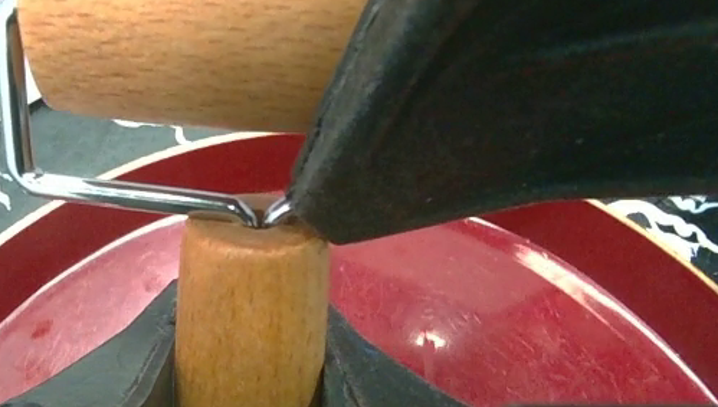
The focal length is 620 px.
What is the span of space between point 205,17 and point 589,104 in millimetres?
38

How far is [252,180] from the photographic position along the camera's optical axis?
0.672 feet

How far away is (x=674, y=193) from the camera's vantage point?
7.1 cm

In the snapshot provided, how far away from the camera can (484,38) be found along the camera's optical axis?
0.053 meters

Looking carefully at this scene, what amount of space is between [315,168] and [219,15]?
0.020 metres

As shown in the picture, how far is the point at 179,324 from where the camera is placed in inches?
3.44

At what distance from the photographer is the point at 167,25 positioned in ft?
0.207

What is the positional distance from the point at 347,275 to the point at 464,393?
5.2cm

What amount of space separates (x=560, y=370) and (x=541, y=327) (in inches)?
0.59

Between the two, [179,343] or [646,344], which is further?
[646,344]

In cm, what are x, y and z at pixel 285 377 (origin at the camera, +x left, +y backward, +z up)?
(1.0, -8.6, -2.4)

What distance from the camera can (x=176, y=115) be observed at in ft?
0.231

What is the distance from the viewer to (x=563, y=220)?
22.7cm

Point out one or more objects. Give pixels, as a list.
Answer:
- bent metal wire (16, 85)

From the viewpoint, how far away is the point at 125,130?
0.706 feet

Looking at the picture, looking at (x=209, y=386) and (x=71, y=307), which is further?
(x=71, y=307)

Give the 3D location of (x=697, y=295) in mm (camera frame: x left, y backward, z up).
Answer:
(-107, -219, -30)

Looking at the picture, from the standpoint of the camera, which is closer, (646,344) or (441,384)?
(441,384)
